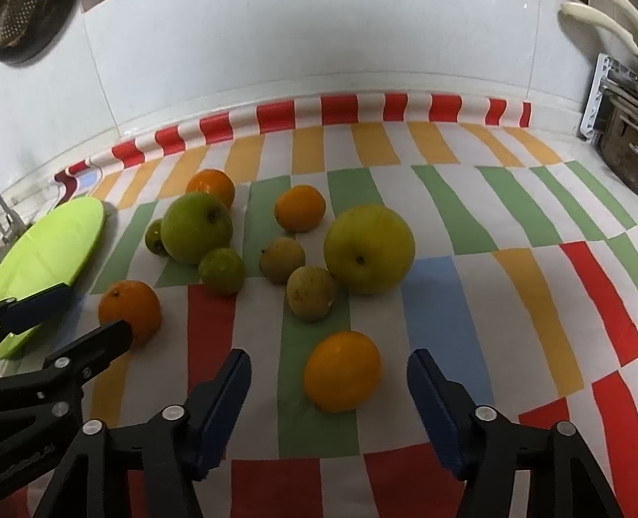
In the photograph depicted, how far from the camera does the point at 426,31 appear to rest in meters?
0.268

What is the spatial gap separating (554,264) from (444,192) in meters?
0.110

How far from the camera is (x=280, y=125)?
1.099 ft

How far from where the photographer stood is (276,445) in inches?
4.67

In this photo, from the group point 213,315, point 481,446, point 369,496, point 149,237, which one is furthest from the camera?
point 149,237

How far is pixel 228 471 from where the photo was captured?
4.33 inches

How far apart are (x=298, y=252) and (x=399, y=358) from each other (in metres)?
0.082

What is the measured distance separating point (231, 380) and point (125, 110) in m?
0.402

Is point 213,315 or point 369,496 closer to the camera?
point 369,496

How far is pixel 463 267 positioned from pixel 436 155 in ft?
0.498

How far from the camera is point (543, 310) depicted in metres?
0.149

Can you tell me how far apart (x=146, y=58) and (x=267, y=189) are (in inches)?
9.94

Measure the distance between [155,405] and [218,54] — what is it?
0.355 meters

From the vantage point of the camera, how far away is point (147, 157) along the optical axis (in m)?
0.343

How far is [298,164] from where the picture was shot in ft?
0.920

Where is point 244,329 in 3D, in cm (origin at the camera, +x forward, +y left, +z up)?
(16.4, 4.2, -4.0)

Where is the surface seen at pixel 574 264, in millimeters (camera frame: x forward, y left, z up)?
(168, -195, -2)

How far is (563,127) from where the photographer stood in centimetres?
33.1

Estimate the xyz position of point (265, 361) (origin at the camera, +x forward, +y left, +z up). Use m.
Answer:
(0.149, 0.028, -0.054)

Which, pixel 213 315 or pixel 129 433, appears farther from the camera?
pixel 213 315

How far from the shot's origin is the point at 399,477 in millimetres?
103

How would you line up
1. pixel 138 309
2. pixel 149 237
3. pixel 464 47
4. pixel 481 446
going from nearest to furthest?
pixel 481 446 < pixel 138 309 < pixel 149 237 < pixel 464 47

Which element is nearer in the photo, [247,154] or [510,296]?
[510,296]
